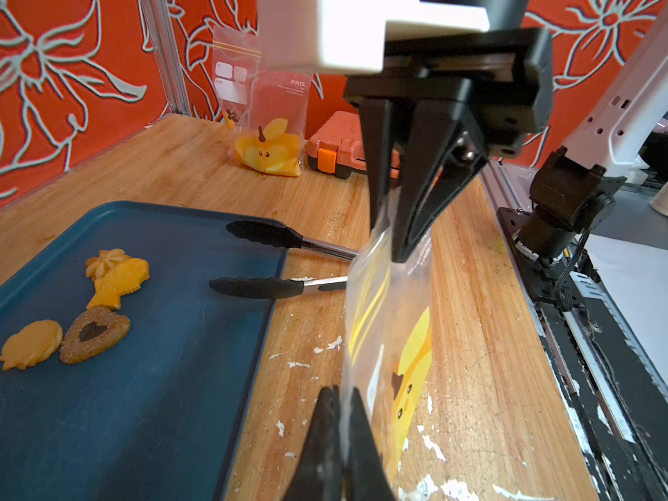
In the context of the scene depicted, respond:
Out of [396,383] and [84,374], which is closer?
[396,383]

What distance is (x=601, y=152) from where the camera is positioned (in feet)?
0.97

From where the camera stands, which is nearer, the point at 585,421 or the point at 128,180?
the point at 585,421

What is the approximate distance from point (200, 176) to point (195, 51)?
359 millimetres

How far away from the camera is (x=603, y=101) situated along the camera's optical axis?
291mm

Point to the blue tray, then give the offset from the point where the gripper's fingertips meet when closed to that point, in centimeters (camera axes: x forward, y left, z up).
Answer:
(155, 390), offset (15.4, 15.7, -6.5)

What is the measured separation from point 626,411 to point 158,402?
0.44m

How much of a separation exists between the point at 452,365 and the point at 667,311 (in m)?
0.35

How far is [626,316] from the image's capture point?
1.183ft

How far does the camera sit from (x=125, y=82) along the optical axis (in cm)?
57.6

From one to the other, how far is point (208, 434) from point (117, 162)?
1.564 feet

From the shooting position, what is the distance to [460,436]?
0.25 meters

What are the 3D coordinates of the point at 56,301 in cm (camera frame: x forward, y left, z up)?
(30.2, 28.6, -4.9)

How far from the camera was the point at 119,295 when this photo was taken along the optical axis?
0.30 meters

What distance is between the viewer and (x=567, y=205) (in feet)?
1.11

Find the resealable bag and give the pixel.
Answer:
[388,329]

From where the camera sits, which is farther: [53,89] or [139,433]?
[53,89]

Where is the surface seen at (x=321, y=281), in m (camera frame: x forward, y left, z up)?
(0.327, 0.013, -0.033)

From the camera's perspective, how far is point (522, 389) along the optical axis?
28.4 centimetres
